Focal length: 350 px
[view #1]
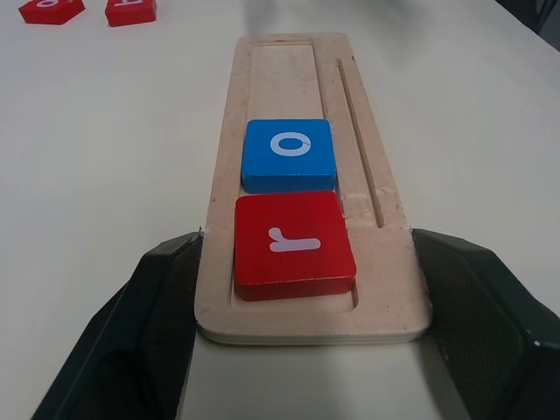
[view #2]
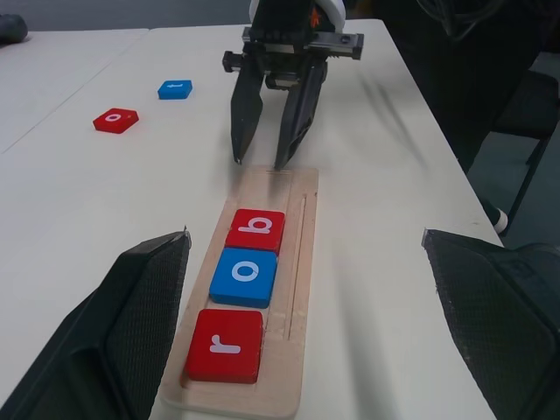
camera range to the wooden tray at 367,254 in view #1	3.8 inches.
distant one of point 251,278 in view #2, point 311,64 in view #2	Point 311,64 in view #2.
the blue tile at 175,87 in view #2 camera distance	14.4 inches.
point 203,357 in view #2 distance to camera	5.7 inches.
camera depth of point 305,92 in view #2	8.7 inches.
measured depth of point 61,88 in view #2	15.7 inches.
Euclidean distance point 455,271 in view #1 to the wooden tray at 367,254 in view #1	0.9 inches.
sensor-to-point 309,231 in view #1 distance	3.7 inches.
